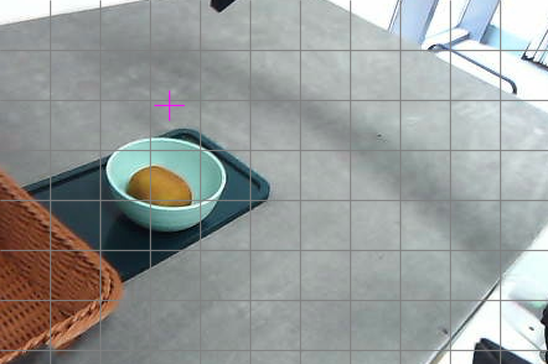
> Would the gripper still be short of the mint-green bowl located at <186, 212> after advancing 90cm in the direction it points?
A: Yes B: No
B
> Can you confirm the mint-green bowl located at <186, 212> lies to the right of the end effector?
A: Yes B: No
B
